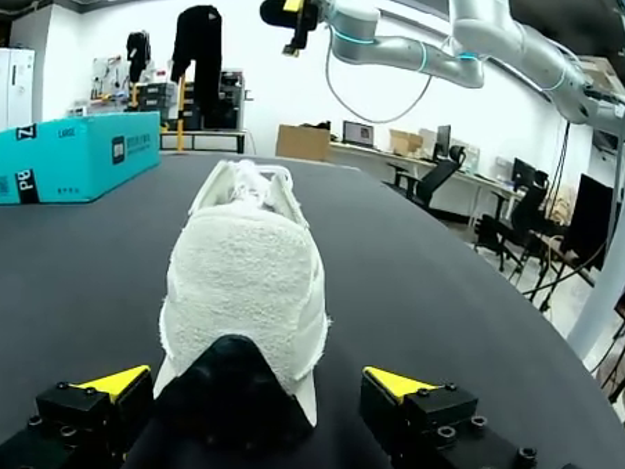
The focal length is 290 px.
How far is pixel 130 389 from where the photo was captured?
0.223 feet

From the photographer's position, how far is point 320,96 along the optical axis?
3.005 m

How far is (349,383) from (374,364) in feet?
0.095

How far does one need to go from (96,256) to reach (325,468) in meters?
0.295

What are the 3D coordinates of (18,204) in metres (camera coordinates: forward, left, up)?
(0.351, 0.562, 0.081)

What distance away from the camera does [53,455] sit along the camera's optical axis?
28mm

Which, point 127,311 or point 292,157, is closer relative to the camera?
point 127,311

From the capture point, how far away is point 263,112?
117.10 inches

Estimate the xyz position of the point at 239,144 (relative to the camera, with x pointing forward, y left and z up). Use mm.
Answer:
(2826, 711, 930)

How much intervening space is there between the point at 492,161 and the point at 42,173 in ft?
15.368

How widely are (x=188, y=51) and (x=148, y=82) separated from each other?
4.268ft

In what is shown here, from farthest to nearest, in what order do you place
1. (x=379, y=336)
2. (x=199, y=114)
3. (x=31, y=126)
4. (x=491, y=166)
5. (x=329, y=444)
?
1. (x=491, y=166)
2. (x=199, y=114)
3. (x=31, y=126)
4. (x=379, y=336)
5. (x=329, y=444)

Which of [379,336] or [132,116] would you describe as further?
[132,116]

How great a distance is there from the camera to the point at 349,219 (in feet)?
1.614

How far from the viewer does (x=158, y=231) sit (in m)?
0.333

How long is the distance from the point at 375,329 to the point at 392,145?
10.471ft

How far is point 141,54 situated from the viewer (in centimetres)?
192.6

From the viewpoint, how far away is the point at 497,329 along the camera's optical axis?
10.19 inches

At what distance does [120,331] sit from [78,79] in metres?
3.979

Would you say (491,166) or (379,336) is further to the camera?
(491,166)

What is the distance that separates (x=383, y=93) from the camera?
3095 millimetres

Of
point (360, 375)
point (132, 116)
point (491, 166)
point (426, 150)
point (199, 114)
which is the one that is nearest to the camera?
point (360, 375)

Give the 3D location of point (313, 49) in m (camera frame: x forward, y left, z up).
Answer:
(2.803, -0.104, 2.071)
